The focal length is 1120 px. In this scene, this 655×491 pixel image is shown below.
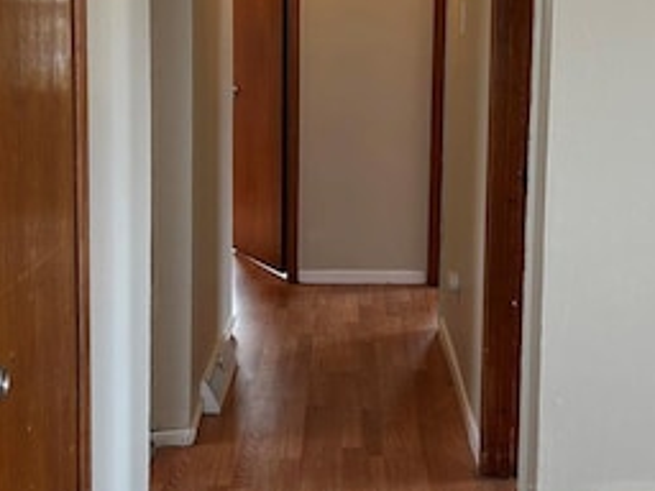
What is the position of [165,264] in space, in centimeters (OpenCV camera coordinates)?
(-47, 5, 333)

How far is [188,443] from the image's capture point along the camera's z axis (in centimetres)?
354

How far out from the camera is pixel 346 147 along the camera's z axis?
548cm

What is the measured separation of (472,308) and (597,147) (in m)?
1.47

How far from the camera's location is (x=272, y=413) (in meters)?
3.84

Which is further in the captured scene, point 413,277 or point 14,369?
point 413,277

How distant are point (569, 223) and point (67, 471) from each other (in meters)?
1.05

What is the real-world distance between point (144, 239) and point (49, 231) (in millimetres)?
810

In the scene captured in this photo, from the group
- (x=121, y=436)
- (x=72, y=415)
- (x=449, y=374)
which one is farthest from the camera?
(x=449, y=374)

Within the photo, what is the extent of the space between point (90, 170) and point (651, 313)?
115cm

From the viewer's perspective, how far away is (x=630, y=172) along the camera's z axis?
222 cm

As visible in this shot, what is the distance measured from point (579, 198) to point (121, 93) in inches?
37.4

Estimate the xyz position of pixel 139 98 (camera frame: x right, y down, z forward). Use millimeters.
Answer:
(-410, -326, 2486)

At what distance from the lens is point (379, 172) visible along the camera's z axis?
18.0 feet

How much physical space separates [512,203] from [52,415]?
1.70m

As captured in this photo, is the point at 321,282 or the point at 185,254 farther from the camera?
the point at 321,282

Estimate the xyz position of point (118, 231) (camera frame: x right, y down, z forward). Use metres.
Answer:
(-0.42, -0.03, 2.31)

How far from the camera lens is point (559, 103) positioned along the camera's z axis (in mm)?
2192

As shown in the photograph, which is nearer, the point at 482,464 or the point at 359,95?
the point at 482,464

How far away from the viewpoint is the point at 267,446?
3559mm

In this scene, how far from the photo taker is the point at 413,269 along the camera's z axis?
561 centimetres

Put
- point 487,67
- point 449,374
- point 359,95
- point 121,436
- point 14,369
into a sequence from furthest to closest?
point 359,95 > point 449,374 > point 487,67 > point 121,436 > point 14,369

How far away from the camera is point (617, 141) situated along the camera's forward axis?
7.23 ft
